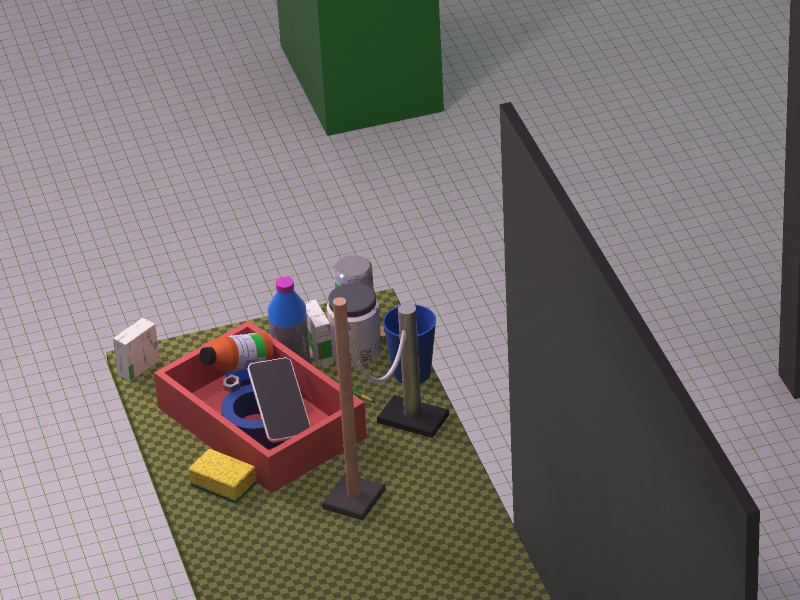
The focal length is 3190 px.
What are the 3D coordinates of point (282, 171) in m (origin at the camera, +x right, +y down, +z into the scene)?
(-0.259, -0.283, 7.030)

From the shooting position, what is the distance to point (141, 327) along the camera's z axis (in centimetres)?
534.3

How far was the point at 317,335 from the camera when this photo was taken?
5322 millimetres

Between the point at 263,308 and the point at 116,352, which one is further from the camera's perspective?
the point at 263,308

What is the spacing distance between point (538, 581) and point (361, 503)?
12.92 inches

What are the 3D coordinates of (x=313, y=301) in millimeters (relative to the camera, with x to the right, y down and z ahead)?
(-145, 3, 5365)

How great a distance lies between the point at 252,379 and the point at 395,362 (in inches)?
9.97

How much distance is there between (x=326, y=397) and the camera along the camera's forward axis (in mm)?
5234

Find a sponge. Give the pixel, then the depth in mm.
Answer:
(222,476), 5095 mm

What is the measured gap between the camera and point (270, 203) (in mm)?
6936

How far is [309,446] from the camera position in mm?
5124

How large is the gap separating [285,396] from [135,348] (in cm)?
30.1

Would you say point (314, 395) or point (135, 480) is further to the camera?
point (135, 480)

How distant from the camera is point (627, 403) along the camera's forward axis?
501.3 centimetres

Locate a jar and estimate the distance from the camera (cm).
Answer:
(358,320), 529.8 cm

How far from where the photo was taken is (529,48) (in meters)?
7.376

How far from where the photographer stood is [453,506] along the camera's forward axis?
5067mm

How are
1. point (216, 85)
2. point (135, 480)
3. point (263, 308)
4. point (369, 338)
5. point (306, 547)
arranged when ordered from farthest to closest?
point (216, 85), point (263, 308), point (135, 480), point (369, 338), point (306, 547)

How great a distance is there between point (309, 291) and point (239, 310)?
0.155 meters
